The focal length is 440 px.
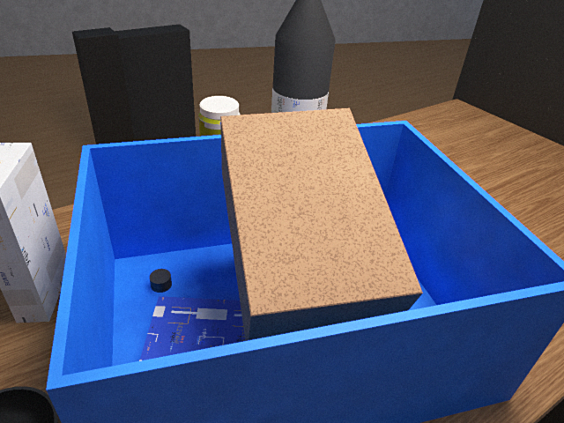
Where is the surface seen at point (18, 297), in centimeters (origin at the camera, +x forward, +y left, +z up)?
(46.8, 28.5, -9.3)

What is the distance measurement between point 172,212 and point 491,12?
0.847m

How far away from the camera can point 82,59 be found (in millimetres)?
1718

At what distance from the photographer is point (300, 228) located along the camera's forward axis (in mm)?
370

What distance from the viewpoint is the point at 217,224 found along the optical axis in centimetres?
59.1

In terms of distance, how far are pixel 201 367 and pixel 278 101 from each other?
0.478 m

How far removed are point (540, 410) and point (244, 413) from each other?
0.317 meters

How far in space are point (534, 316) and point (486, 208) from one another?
4.80 inches

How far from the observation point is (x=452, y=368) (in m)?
0.382

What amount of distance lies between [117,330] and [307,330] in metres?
0.280

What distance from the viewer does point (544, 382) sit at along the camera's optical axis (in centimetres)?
48.0

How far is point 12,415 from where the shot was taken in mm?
399

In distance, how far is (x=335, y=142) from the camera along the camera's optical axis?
433mm

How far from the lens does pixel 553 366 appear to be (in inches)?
19.58

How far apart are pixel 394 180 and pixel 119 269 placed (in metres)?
0.388

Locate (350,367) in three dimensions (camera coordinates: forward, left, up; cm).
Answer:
(33.4, -5.1, -11.7)

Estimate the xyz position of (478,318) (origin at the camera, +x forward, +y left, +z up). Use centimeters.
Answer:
(34.2, -15.1, -8.2)

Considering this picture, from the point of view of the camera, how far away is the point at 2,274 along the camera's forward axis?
1.464 ft
